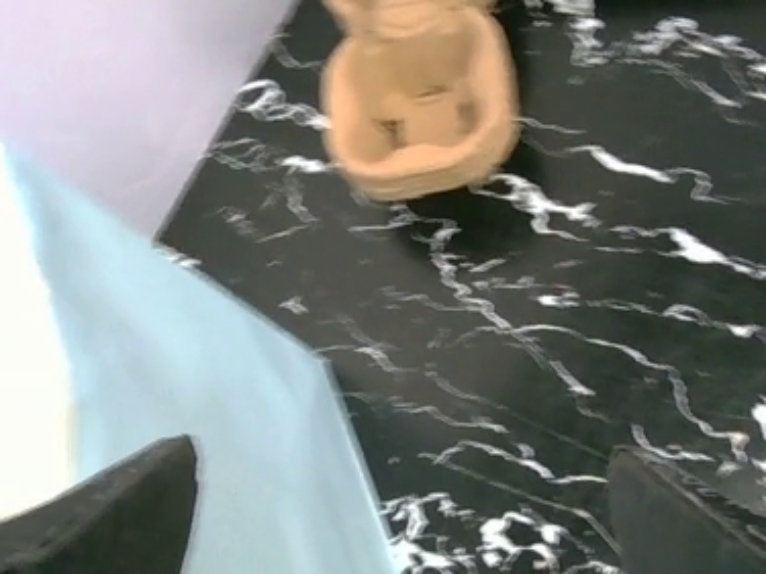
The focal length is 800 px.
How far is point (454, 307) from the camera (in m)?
0.48
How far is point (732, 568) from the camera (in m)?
0.10
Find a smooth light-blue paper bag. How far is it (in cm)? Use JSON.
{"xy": [250, 540], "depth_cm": 28.7}
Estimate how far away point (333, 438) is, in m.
0.43
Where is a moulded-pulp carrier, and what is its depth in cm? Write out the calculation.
Location: (411, 37)
Endpoints: (340, 44), (499, 25)
Span in the image = sqrt((499 - 340)^2 + (44 - 25)^2) = 160 px
Real span ≈ 9.7 cm
Distance from the camera = focal length * real span / span in the image = 800 * 9.7 / 160 = 48.5 cm
